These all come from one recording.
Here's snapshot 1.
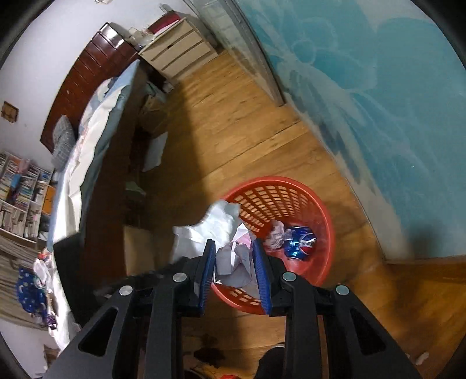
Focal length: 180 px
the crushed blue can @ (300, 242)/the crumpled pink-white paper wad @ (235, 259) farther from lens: the crushed blue can
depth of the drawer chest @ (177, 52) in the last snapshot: 109.8 centimetres
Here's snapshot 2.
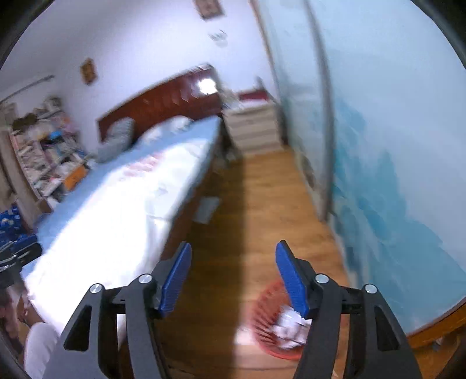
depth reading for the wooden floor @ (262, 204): 121.2 centimetres
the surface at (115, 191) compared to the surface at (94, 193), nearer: the surface at (115, 191)
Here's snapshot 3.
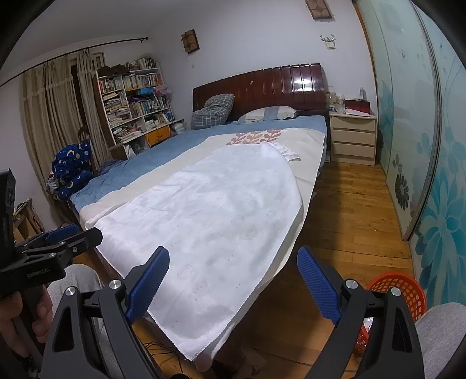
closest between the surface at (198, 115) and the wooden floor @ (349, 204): the wooden floor @ (349, 204)
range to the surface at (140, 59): 206.8 centimetres
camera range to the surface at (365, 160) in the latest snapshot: 144.8 centimetres
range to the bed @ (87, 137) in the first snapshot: 54.9 centimetres
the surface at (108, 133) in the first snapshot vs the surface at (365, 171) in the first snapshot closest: the surface at (365, 171) in the first snapshot
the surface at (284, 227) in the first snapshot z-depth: 52.6 centimetres
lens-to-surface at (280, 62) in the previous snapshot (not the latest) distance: 111.0 centimetres
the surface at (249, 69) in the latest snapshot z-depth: 187.2 centimetres
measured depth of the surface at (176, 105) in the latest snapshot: 271.7 centimetres
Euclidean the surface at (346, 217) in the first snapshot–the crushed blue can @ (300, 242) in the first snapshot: 17.2 centimetres
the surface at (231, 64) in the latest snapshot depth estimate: 192.9 centimetres
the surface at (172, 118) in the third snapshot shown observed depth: 281.2 centimetres
